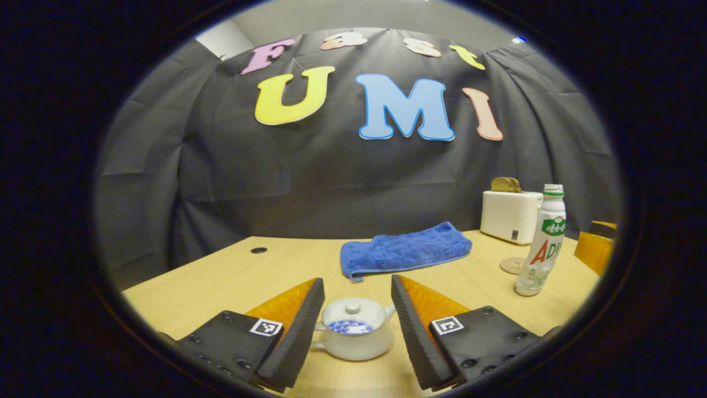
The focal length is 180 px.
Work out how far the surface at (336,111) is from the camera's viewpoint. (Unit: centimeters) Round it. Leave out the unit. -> 54
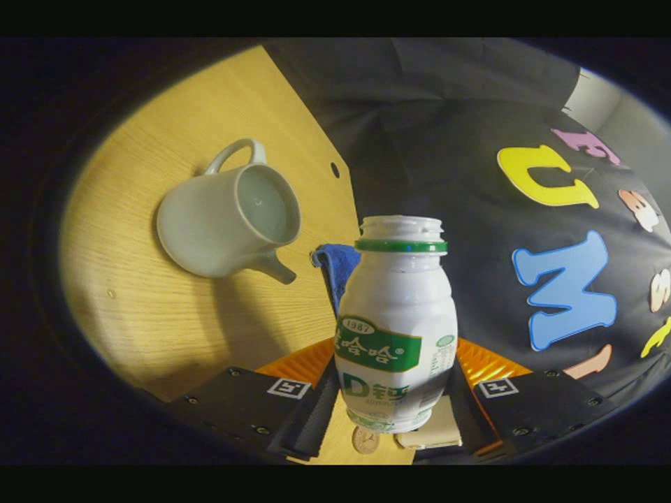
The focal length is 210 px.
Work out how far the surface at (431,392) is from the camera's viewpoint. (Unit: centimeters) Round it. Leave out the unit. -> 8
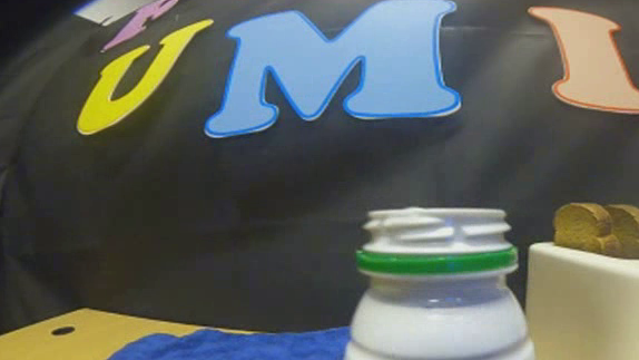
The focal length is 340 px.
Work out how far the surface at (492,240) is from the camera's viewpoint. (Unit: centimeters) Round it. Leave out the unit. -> 8
